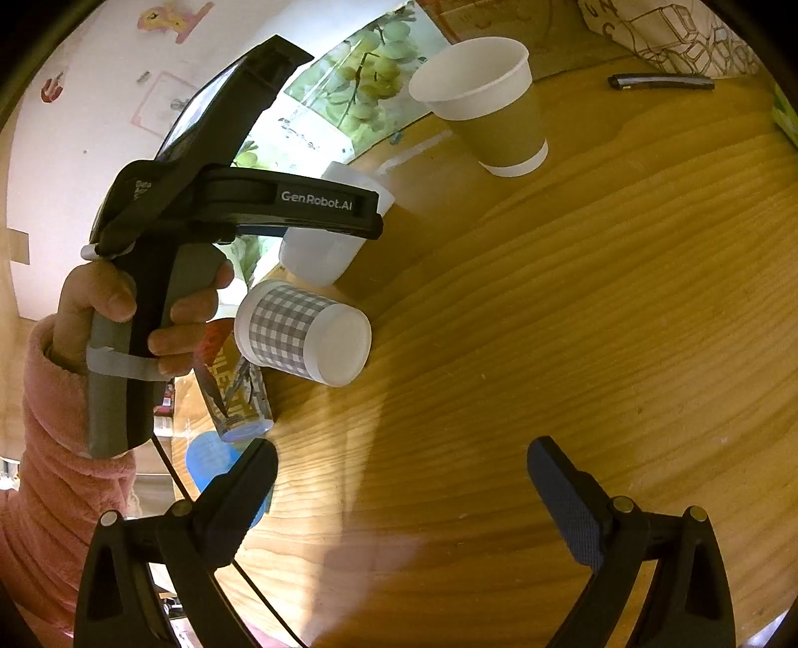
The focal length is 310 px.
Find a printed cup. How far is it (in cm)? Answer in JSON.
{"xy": [298, 331], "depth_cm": 17.8}
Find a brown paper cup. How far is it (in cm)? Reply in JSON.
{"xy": [492, 124], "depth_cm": 12.7}
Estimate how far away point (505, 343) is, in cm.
16.3
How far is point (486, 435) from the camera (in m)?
0.161
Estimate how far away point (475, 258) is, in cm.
18.1
